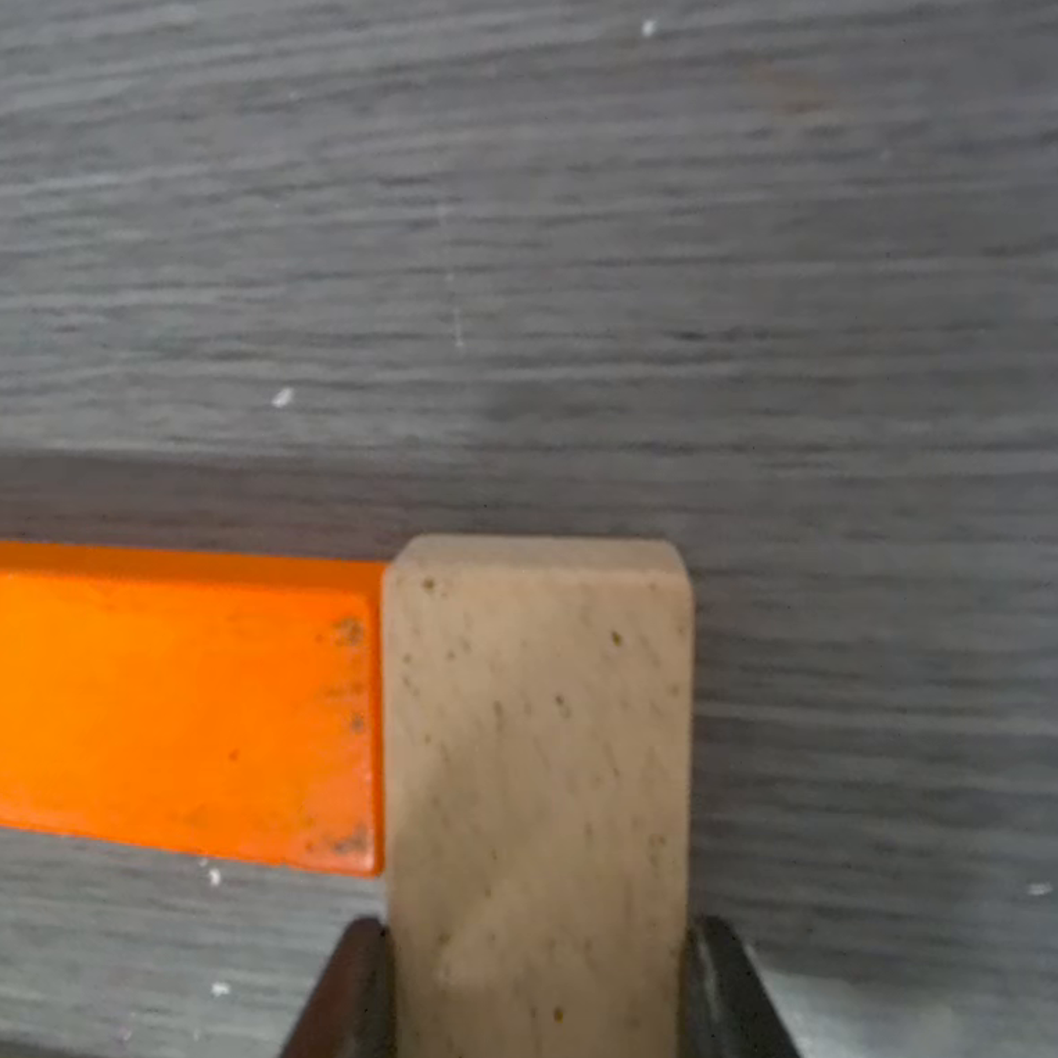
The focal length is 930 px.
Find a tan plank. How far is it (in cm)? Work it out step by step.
Location: (535, 635)
Edge pixels: (387, 896), (685, 896)
Size in pixels = 685 - 387 = 298 px
Real size ≈ 2.7 cm
Depth = focal length × real size / size in pixels = 930 × 2.7 / 298 = 8.4 cm
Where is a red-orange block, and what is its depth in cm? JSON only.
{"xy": [111, 692], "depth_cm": 10.2}
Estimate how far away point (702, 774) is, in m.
0.102
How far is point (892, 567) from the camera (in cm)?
9.5
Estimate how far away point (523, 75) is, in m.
0.098
